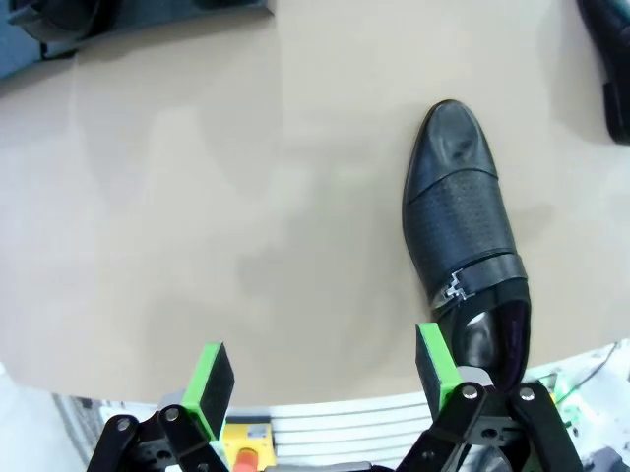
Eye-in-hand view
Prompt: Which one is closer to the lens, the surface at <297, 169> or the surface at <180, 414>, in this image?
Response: the surface at <180, 414>

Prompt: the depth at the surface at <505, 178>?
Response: 32cm

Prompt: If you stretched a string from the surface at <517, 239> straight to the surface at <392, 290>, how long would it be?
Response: 15cm

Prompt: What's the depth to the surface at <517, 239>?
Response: 34cm

